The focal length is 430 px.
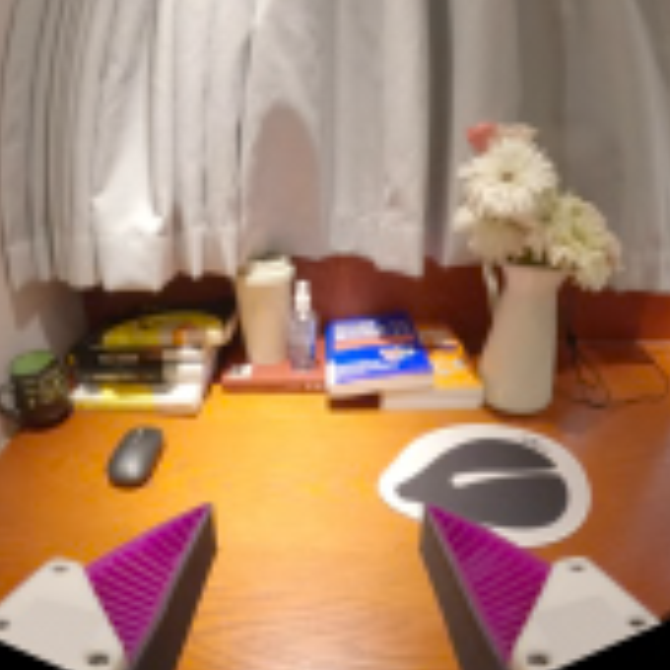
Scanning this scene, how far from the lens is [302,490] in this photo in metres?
0.42

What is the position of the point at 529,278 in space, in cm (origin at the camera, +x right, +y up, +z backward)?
(23.3, 6.8, -47.6)

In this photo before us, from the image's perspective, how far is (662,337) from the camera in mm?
712

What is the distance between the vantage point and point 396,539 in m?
0.36

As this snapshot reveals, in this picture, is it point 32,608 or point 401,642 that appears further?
point 401,642

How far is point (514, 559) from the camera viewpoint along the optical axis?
0.347 ft

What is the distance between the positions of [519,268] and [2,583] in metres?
0.66

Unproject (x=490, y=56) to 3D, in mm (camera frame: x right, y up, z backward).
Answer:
(204, 357, -440)

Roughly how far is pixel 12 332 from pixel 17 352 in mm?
31

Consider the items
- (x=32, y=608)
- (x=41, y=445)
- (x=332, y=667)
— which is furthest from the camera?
(x=41, y=445)

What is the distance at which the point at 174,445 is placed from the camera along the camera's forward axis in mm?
481

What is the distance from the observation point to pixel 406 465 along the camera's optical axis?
0.46m

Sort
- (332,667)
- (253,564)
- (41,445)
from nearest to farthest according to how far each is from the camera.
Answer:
(332,667)
(253,564)
(41,445)

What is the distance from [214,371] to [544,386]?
47.2 centimetres

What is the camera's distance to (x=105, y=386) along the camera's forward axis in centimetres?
55.6

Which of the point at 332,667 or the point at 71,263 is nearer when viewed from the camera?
the point at 332,667

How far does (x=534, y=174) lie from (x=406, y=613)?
487 mm

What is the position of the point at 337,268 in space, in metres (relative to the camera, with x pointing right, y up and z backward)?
(0.004, 0.103, -0.664)

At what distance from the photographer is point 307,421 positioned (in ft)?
1.74

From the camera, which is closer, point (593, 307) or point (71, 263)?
point (71, 263)

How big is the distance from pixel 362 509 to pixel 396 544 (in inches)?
2.15

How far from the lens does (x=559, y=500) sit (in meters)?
0.39

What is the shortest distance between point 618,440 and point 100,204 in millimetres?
762
